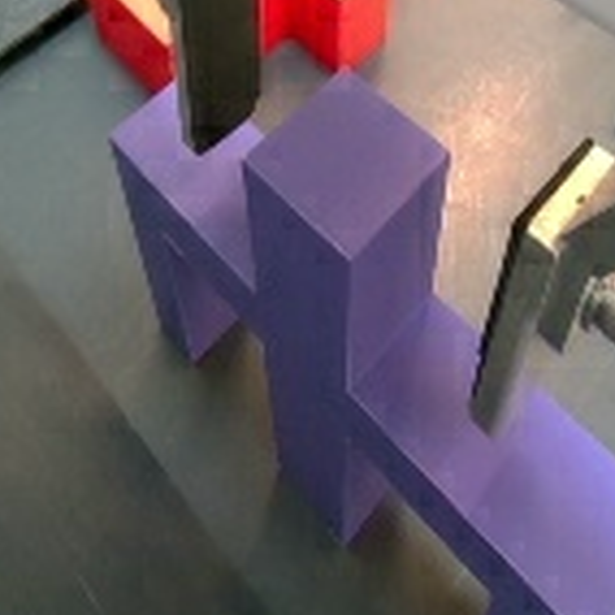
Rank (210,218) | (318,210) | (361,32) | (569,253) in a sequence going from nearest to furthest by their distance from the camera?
(569,253) < (318,210) < (210,218) < (361,32)

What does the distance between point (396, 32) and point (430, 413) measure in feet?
0.67

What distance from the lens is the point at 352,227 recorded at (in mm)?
130

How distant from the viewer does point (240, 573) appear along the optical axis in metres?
0.20

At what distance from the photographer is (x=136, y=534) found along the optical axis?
0.589 feet

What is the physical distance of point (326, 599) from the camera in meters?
0.20

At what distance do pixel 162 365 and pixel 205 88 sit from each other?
3.72 inches

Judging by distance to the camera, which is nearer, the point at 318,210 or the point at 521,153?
the point at 318,210

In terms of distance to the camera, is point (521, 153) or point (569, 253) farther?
point (521, 153)

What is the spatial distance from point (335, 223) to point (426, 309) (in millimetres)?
41

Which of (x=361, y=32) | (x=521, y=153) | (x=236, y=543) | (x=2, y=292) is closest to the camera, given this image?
(x=236, y=543)

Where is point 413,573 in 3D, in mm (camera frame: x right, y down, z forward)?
(32, 60, 201)

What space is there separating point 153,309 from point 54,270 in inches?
1.71

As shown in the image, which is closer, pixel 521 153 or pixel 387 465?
pixel 387 465

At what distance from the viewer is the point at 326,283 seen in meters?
0.14

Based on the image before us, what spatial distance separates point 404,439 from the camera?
5.75 inches

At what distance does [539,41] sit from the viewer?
311 mm

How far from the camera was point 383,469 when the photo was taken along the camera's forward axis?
15.7cm

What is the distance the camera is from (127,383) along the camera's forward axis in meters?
0.24

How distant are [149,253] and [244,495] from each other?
0.215 ft

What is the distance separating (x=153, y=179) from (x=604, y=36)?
0.737 feet

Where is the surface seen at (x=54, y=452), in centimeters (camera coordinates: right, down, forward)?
(-7.0, 3.0, 18.5)

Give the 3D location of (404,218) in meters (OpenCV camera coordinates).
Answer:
(0.019, -0.013, 0.135)
